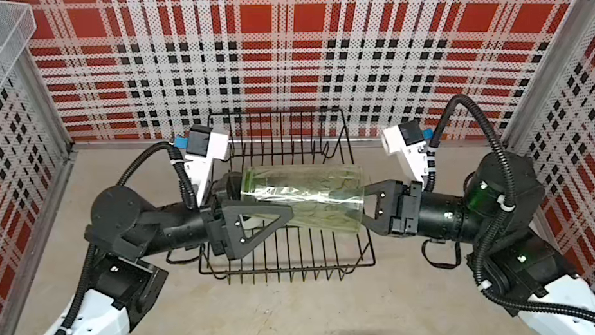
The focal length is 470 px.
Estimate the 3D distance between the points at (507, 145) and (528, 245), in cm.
79.2
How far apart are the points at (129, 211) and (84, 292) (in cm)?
11.5
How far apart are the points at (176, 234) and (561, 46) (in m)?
0.941
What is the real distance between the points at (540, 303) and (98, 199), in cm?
48.2
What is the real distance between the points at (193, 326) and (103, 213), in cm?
48.0
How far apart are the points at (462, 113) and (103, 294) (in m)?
1.023
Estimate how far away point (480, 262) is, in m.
0.524
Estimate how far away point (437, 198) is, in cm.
57.5
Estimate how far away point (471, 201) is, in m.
0.538
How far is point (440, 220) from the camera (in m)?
0.563
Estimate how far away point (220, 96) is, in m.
1.191
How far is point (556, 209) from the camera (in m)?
1.100
